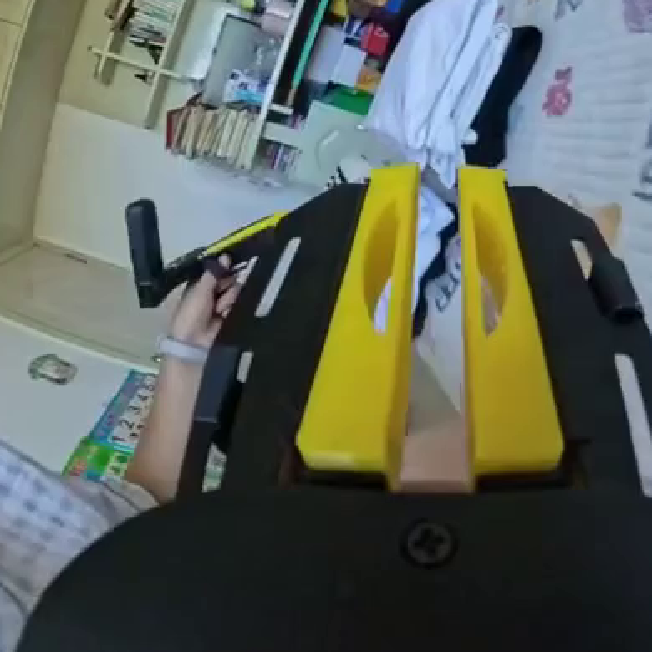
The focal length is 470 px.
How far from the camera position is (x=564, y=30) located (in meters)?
0.264

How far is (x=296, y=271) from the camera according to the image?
0.297ft

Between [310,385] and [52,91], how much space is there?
9.979ft

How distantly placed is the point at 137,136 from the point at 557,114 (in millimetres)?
2751

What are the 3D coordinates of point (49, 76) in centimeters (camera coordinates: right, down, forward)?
(-163.8, -123.4, 220.6)

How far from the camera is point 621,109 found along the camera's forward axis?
0.652 feet

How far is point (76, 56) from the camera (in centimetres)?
230.5

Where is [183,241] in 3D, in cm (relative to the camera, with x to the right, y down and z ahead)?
(-87.2, -46.8, 280.3)

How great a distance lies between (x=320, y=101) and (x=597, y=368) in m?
2.218

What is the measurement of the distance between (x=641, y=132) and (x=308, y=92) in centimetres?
213.0

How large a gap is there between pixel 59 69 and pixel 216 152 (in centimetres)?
123.5

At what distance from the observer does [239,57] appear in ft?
6.984

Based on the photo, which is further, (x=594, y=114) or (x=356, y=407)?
(x=594, y=114)

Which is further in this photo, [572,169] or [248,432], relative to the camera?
[572,169]

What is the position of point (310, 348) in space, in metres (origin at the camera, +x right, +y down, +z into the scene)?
(-0.003, 0.004, 0.080)

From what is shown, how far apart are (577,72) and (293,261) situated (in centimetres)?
27.2

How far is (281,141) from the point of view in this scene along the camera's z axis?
2.111 m

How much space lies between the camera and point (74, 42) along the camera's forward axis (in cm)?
226.6

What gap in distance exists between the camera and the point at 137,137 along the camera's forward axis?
253.2cm

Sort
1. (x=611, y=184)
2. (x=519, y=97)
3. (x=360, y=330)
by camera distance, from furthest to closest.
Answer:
(x=519, y=97), (x=611, y=184), (x=360, y=330)

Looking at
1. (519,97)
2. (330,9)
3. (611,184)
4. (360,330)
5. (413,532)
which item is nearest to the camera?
(413,532)

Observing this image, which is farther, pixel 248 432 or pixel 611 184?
pixel 611 184

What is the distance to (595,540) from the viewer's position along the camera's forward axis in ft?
0.158
